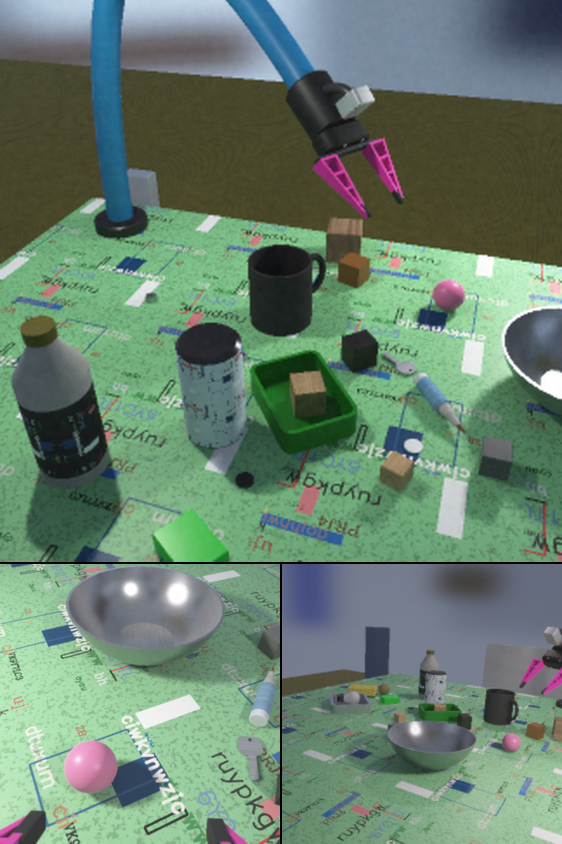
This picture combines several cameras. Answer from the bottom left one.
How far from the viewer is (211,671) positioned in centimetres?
38.2

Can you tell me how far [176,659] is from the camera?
348 millimetres

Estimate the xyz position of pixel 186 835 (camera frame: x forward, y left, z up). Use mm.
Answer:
(251, -37, -103)

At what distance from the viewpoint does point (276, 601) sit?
1.626ft

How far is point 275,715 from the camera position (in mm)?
336

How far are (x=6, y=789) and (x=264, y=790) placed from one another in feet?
0.725

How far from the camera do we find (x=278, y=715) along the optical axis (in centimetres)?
33.6

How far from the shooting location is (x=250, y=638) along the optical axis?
1.406 ft

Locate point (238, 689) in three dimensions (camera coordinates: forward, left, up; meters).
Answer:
(0.362, -0.112, 0.016)

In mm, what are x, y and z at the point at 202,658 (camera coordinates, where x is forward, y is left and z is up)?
(398, -78, 57)

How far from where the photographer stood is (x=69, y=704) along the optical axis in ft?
1.123

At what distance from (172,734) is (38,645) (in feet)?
0.693

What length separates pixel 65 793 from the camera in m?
0.274

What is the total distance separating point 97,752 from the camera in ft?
0.827
